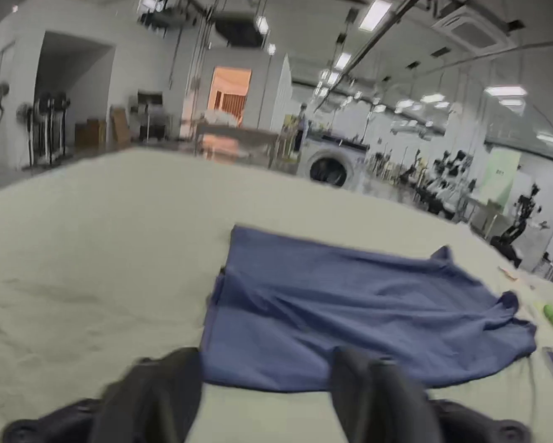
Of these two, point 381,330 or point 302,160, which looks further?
point 302,160

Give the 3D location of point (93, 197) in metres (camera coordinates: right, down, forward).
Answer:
(-0.440, -0.069, 0.463)

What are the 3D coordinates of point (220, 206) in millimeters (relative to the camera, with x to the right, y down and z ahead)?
(-136, -38, 571)

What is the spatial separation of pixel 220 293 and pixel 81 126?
6.099 metres

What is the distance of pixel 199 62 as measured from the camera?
18.795 feet

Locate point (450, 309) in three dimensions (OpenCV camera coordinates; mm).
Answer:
(335, 157, 353)

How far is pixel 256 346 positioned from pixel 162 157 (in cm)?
100.1

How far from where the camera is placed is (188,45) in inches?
204.01

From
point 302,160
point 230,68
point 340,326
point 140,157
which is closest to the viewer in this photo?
point 340,326

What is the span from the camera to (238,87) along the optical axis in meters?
6.311

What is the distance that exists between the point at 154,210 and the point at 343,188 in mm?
1991

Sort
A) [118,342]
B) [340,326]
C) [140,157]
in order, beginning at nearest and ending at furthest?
[118,342] < [340,326] < [140,157]

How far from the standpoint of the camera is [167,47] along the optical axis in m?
5.057

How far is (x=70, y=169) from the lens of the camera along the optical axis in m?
0.620

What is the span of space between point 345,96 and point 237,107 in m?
4.023

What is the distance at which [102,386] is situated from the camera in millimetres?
134

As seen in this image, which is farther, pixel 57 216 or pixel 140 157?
pixel 140 157

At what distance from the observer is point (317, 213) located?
688 millimetres

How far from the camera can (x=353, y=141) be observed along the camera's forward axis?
2.044 meters

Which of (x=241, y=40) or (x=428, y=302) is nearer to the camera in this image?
(x=428, y=302)

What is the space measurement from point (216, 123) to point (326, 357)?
2145 millimetres

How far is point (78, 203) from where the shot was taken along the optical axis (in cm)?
41.9

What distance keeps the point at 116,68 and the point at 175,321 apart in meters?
6.065
